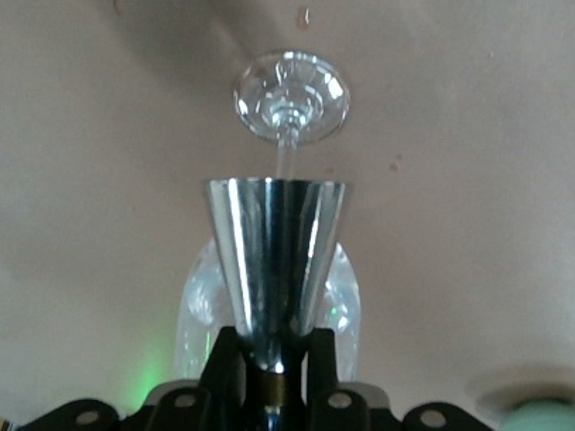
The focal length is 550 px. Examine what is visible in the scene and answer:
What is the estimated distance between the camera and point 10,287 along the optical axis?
52.9 centimetres

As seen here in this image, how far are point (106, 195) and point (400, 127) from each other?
0.222 meters

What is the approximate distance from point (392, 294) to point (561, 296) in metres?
0.148

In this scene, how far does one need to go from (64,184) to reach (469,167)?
0.946 feet

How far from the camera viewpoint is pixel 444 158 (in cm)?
35.6

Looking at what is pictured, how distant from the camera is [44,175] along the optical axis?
40.0 centimetres

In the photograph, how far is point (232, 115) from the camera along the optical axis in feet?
1.118

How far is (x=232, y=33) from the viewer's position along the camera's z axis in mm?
294

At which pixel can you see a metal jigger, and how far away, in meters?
(276, 259), 0.129 meters

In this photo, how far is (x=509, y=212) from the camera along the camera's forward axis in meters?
0.394

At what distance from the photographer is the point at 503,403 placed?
0.673 m

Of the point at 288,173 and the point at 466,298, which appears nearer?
the point at 288,173

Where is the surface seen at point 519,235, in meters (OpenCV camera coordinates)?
(0.178, 0.015, 0.414)

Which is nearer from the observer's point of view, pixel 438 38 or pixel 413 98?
pixel 438 38

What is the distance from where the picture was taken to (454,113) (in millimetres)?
326

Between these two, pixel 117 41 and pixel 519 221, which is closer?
pixel 117 41

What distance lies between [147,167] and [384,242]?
0.621 feet

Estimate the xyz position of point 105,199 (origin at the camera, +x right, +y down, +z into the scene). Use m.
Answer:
(-0.136, -0.012, 0.416)
